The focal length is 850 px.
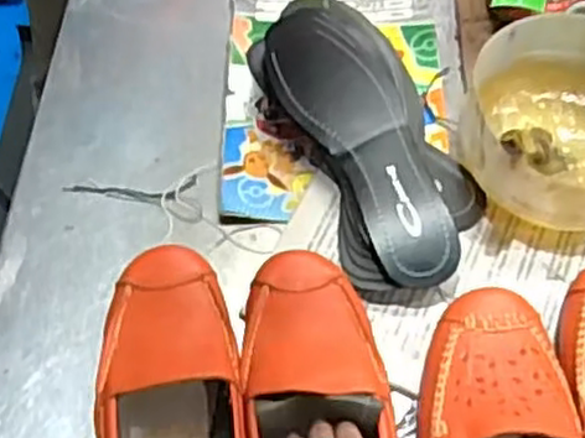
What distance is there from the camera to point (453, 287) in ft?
1.982

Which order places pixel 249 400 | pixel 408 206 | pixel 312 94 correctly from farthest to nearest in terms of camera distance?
1. pixel 312 94
2. pixel 408 206
3. pixel 249 400

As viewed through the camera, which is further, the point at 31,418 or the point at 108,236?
the point at 108,236

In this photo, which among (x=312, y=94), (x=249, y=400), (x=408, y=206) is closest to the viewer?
(x=249, y=400)

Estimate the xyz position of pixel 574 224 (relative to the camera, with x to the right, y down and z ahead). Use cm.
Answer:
(19.2, 0.3, 59.5)

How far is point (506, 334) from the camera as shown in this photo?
535 mm

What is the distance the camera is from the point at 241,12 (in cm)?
74.3

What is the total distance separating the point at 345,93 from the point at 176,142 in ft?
0.455

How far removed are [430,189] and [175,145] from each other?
0.204 metres

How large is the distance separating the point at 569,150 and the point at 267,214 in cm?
23.4

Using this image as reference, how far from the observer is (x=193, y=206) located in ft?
2.095

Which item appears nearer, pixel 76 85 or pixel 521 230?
pixel 521 230

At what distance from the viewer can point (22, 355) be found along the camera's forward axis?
1.903 ft

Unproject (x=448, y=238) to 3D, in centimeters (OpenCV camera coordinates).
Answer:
(10.4, 1.2, 58.2)

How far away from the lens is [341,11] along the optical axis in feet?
2.327

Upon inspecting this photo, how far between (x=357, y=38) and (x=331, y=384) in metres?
0.297

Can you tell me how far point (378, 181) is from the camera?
1.988 feet

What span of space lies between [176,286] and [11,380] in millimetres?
134

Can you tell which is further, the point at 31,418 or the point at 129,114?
the point at 129,114

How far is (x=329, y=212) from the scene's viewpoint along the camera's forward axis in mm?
635

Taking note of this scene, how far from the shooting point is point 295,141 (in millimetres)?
671

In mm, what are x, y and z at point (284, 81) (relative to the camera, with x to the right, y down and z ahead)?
(-6, -108, 660)

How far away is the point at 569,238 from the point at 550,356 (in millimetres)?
121
